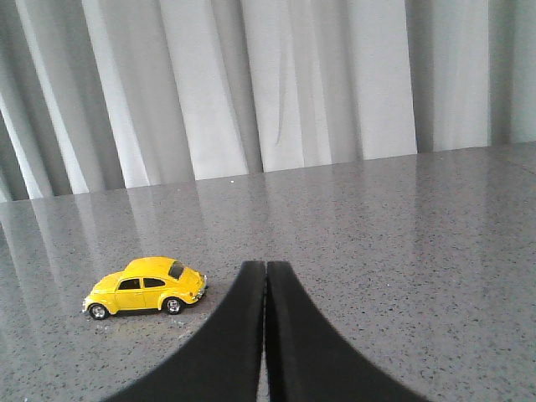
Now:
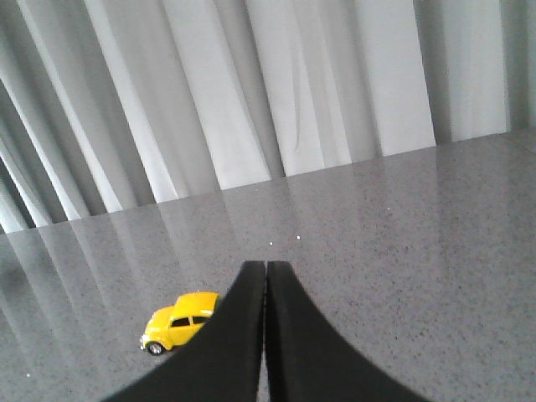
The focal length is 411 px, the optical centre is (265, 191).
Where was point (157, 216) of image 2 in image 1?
[125, 199]
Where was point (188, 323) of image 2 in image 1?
[138, 286]
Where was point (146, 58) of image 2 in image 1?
[132, 35]
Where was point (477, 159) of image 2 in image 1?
[457, 167]
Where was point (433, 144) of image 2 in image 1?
[414, 152]
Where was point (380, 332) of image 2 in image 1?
[347, 307]
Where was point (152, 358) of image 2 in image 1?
[93, 323]
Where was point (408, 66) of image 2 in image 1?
[395, 71]
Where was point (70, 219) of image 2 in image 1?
[32, 198]
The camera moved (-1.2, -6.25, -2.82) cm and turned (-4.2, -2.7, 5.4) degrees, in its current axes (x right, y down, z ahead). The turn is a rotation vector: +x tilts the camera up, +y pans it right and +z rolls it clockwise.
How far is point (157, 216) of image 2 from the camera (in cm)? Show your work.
Same point in image 1: (125, 199)
Lens distortion: small
Corrected for the turn = (125, 199) rotated by (4.2, 2.7, -5.4) degrees = (146, 181)
Parallax in y = 181 - 216 = -35 px
Pixels from centre = 181 - 191 = -10 px
Depth = (focal length * move down - pixels from centre * move ahead) / parallax = (411 * (-6.25) - (-10) * (-2.82)) / (-35) = (-2568.75 - 28.2) / (-35) = -2596.95 / (-35) = 74.2 cm
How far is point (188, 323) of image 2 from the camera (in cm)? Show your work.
Same point in image 1: (138, 286)
Lens distortion: small
Corrected for the turn = (138, 286) rotated by (4.2, 2.7, -5.4) degrees = (168, 264)
Parallax in y = 264 - 323 = -59 px
Pixels from centre = 264 - 191 = 73 px
Depth = (focal length * move down - pixels from centre * move ahead) / parallax = (411 * (-6.25) - 73 * (-2.82)) / (-59) = (-2568.75 - (-205.86)) / (-59) = -2362.89 / (-59) = 40.0 cm
